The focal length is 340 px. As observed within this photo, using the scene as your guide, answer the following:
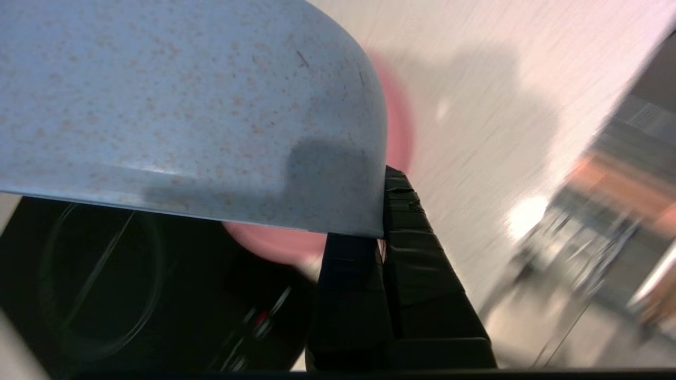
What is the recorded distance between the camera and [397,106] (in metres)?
0.272

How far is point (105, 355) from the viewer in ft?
1.231

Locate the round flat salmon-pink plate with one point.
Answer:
(393, 126)

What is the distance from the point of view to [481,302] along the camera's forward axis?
0.809 ft

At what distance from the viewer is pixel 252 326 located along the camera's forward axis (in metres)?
0.319

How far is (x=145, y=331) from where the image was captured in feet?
1.179

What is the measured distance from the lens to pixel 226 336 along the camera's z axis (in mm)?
330

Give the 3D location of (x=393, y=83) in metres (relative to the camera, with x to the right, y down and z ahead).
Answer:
(0.046, -0.087, 0.275)

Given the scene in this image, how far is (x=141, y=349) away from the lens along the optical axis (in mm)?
361

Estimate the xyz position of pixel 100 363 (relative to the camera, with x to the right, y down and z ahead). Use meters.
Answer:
(-0.262, 0.194, 0.380)

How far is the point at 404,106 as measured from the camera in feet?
0.882

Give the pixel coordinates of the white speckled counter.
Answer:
(475, 105)
